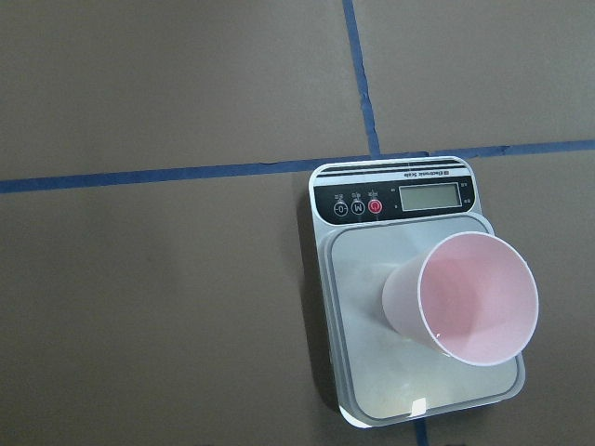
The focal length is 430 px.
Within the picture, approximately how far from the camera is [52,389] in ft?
1.017

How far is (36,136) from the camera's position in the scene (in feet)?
1.110

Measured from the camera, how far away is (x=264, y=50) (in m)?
0.384

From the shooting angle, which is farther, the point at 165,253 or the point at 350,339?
the point at 165,253

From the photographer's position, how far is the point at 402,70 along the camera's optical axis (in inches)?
15.93

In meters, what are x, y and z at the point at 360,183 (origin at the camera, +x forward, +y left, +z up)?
(0.356, -0.051, 0.035)

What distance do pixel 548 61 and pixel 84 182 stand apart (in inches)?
17.76

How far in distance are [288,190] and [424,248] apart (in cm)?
12.0

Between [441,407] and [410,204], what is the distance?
15.8 centimetres

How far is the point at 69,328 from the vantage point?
12.55 inches

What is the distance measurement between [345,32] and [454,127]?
135mm

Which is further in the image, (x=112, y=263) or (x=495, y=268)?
(x=112, y=263)

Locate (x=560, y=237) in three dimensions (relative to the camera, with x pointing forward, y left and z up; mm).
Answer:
(403, -245, -11)

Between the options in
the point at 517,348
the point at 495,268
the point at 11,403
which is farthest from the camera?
the point at 11,403

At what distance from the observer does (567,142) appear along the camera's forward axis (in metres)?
0.423

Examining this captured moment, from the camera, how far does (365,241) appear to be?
33.4 cm

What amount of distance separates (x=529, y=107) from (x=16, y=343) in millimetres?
487

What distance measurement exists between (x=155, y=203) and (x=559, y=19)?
444 mm

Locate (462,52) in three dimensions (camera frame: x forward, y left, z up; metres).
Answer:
(0.419, -0.160, 0.168)

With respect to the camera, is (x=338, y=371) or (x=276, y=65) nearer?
(x=338, y=371)

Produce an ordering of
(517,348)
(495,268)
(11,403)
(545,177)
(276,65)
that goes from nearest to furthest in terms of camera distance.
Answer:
1. (517,348)
2. (495,268)
3. (11,403)
4. (276,65)
5. (545,177)

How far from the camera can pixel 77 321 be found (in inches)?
12.61

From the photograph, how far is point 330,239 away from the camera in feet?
1.082
